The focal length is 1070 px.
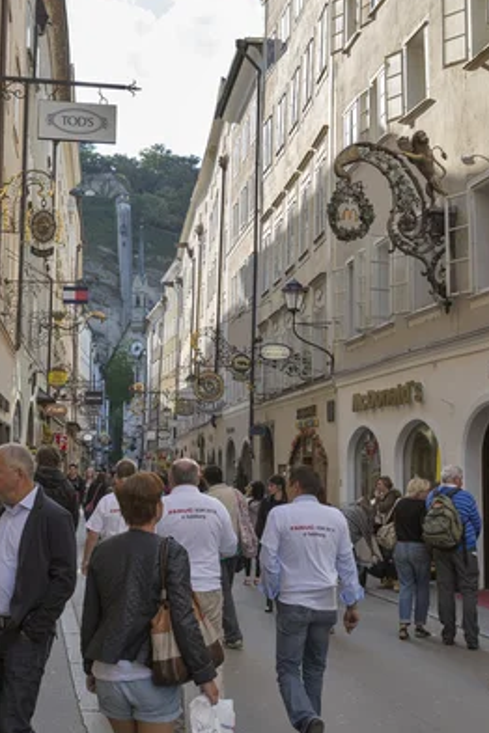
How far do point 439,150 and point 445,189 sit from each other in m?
0.89

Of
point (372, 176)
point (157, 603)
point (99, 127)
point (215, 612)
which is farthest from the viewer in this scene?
point (372, 176)

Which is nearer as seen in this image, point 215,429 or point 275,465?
point 275,465

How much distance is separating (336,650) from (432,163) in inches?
405

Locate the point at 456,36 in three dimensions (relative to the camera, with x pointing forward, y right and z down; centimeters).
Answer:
(1790, 354, -553)

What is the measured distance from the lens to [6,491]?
514cm

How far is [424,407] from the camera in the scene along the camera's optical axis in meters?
20.0

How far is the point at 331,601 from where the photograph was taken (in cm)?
728

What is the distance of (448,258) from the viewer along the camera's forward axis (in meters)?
18.2

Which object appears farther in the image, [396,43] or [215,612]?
[396,43]

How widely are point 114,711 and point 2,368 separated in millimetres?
20060

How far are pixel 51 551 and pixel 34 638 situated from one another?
42cm

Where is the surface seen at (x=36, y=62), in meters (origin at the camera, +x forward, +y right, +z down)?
(31.57, -6.23, -9.11)

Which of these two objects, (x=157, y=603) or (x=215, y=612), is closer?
(x=157, y=603)

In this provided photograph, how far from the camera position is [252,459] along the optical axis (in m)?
37.7

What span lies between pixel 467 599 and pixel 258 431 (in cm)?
2359

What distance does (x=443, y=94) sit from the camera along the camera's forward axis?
19.4m

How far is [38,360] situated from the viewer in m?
36.7

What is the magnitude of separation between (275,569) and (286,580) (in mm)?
105

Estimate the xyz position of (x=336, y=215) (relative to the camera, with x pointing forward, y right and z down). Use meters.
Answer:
(18.95, 1.63, -2.68)

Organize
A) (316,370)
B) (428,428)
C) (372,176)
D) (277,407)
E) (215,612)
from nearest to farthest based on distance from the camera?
(215,612) < (428,428) < (372,176) < (316,370) < (277,407)

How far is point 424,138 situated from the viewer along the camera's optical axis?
1903cm

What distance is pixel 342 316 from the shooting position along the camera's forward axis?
26156mm
